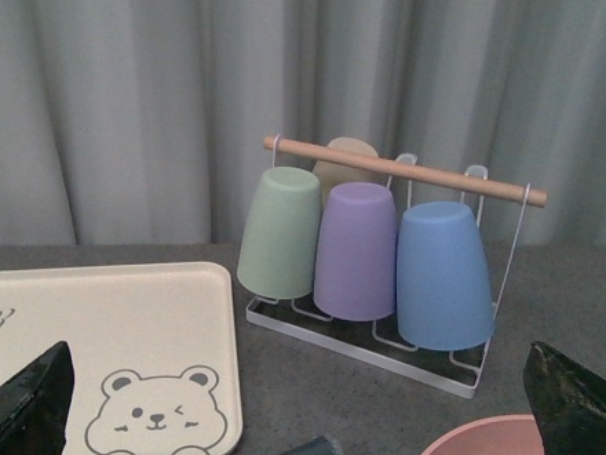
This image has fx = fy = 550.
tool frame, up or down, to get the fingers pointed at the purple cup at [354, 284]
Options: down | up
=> down
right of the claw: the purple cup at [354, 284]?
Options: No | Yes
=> Yes
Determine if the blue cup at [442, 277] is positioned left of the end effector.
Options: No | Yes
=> No
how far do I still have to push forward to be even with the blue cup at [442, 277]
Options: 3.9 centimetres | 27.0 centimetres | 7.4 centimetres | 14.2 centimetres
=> 27.0 centimetres
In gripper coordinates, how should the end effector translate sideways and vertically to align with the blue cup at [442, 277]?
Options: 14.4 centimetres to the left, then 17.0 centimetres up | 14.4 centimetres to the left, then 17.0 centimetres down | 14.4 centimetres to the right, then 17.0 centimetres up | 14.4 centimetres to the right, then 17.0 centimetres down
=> 14.4 centimetres to the right, then 17.0 centimetres down
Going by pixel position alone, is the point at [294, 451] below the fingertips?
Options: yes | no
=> yes
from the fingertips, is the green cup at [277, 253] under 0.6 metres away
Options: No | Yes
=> Yes
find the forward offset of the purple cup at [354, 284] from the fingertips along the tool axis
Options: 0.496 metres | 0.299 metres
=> 0.299 metres
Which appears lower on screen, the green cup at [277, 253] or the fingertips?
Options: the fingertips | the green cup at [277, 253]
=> the fingertips
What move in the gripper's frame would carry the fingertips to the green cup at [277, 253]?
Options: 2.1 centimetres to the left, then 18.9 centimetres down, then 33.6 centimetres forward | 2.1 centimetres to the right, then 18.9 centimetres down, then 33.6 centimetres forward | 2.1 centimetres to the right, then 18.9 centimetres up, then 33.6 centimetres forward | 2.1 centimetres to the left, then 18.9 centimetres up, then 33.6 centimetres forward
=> 2.1 centimetres to the right, then 18.9 centimetres down, then 33.6 centimetres forward
